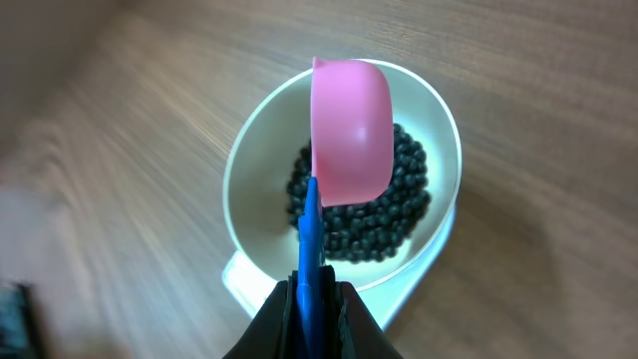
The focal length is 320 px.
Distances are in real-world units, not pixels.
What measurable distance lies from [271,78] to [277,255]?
26.1 centimetres

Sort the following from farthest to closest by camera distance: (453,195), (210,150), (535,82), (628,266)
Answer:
(210,150) → (535,82) → (628,266) → (453,195)

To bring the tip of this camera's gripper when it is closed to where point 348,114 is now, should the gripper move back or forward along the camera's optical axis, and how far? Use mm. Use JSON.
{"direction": "forward", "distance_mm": 42}

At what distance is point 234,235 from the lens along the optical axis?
229 millimetres

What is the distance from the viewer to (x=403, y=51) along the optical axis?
34.6 centimetres

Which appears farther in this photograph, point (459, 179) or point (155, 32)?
point (155, 32)

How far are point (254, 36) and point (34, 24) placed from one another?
0.528 metres

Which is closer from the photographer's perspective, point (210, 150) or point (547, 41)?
point (547, 41)

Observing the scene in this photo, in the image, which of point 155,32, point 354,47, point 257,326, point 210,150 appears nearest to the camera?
point 257,326

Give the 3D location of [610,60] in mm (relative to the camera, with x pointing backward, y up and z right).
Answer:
(-257, 95, 237)

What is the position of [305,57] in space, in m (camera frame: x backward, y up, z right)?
(-0.406, 0.153, -0.013)

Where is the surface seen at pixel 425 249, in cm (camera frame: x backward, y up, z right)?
(-17.1, -3.8, 5.8)

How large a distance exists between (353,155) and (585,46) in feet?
0.877

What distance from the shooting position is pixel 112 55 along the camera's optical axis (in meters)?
0.644

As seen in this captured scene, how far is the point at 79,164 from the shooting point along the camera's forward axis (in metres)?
0.557

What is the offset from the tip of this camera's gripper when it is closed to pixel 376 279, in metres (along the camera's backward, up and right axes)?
(-0.093, -0.024, 0.036)

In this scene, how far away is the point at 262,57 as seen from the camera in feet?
1.449

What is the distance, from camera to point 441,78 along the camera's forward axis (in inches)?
12.46

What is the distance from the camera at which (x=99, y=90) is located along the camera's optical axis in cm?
61.7

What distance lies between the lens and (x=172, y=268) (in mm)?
382

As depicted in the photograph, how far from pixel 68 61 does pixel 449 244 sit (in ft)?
2.835

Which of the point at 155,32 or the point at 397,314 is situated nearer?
the point at 397,314

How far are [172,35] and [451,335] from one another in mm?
609

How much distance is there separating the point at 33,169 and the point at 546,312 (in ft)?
2.713

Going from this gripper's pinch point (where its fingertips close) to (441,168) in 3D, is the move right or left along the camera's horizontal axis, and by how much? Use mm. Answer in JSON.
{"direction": "right", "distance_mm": 89}

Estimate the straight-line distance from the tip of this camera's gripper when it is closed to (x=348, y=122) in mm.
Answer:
73

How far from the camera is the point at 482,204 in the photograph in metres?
0.262
